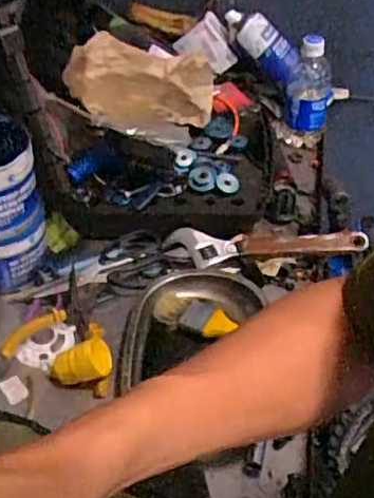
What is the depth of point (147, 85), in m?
0.773
